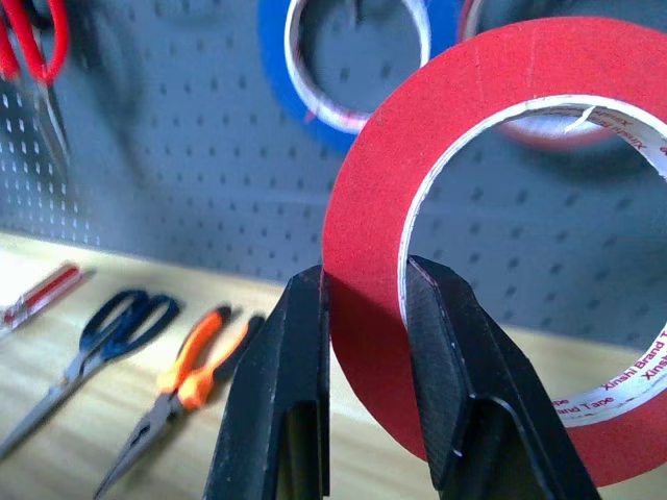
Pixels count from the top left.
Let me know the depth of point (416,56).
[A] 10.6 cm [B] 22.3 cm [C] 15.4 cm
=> B
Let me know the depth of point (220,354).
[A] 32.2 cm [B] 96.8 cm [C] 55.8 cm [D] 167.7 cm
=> A
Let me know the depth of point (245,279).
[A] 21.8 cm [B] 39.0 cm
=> B
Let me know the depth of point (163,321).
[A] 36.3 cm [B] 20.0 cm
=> A
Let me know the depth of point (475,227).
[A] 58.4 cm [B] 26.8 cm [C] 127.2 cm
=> B
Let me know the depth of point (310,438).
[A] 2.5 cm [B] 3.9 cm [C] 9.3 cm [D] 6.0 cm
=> D
